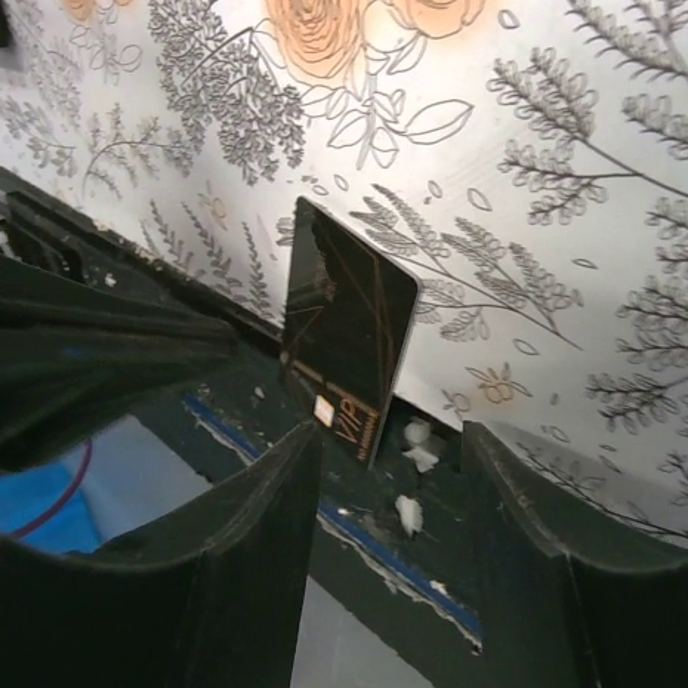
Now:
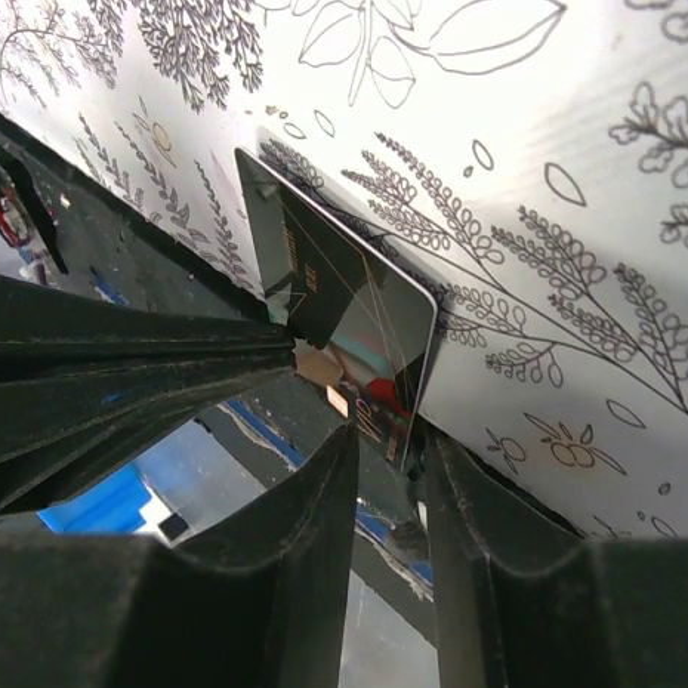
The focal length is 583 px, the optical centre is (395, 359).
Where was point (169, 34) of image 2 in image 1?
[240, 136]
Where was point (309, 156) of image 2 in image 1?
[329, 205]
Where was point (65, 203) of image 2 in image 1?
[110, 282]
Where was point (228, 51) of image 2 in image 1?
[281, 143]
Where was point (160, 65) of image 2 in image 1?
[229, 157]
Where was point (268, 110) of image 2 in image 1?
[303, 178]
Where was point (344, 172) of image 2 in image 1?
[351, 213]
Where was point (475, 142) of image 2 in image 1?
[430, 182]
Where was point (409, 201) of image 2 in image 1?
[392, 226]
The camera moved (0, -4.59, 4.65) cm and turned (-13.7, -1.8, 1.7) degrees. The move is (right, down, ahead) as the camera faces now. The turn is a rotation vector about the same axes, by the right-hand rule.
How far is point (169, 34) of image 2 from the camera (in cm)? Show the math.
In image 1: (240, 136)
Lens distortion: small
Corrected for the turn = (240, 136) rotated by (13.7, 1.8, -1.7) degrees = (231, -35)
Disparity in y = -35 − 34 = -69 px
Pixels from centre = -35 − 359 = -394 px
Depth = (focal length × move down − pixels from centre × move ahead) / disparity = (583 × (-4.59) − (-394) × 4.65) / (-69) = (-2675.97 − (-1832.1)) / (-69) = -843.87 / (-69) = 12.2 cm
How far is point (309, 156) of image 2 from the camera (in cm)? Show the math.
In image 1: (329, 205)
Lens distortion: small
Corrected for the turn = (329, 205) rotated by (13.7, 1.8, -1.7) degrees = (335, 45)
Disparity in y = 45 − 156 = -111 px
Pixels from centre = 45 − 359 = -314 px
Depth = (focal length × move down − pixels from centre × move ahead) / disparity = (583 × (-4.59) − (-314) × 4.65) / (-111) = (-2675.97 − (-1460.1)) / (-111) = -1215.87 / (-111) = 11.0 cm
